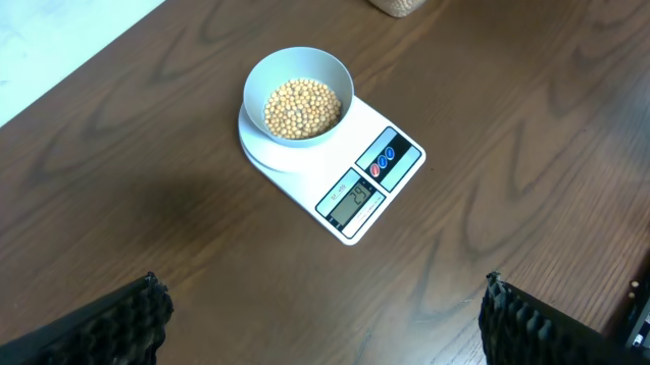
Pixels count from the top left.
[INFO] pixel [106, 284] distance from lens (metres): 0.382
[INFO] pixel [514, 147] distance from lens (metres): 0.428
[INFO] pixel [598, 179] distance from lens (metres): 0.412
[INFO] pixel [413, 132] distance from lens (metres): 0.438
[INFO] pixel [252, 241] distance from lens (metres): 0.395
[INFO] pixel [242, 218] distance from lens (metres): 0.404
